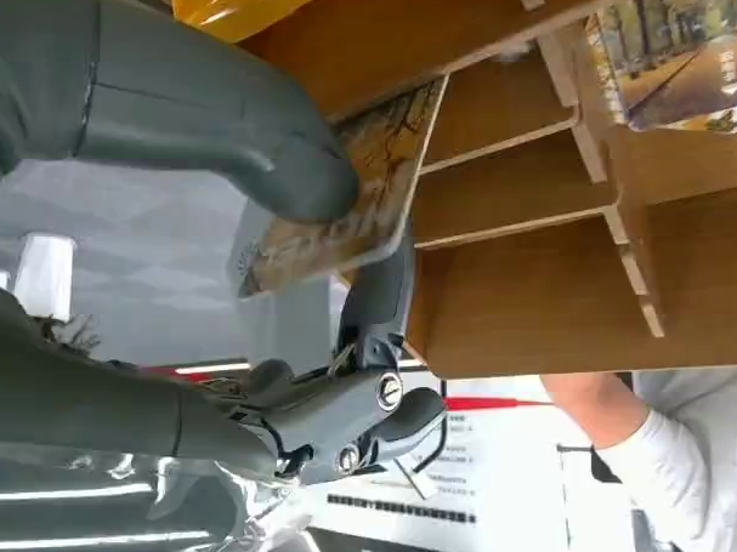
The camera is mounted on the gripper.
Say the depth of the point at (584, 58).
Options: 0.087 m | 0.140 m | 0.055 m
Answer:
0.140 m
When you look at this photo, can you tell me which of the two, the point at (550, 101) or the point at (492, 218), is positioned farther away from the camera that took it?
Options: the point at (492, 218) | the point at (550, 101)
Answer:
the point at (492, 218)
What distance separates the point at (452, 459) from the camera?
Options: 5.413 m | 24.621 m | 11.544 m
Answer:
5.413 m
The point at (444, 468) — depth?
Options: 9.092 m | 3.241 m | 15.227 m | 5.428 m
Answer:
5.428 m
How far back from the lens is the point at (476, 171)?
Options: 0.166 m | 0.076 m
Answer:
0.166 m
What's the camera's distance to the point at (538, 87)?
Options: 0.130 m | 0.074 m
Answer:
0.130 m
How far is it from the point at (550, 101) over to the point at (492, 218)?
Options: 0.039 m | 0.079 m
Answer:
0.039 m
